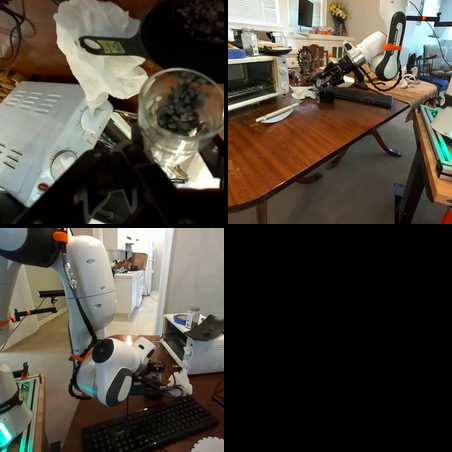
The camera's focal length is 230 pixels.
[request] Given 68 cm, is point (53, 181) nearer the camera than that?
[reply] Yes
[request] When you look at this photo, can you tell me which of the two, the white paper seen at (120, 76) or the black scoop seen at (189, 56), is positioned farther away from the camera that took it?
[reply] white paper
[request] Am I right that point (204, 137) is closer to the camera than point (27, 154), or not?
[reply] Yes
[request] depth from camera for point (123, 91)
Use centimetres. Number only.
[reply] 26.6
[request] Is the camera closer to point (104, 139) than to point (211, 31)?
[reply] No
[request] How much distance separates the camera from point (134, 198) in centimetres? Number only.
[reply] 10.7
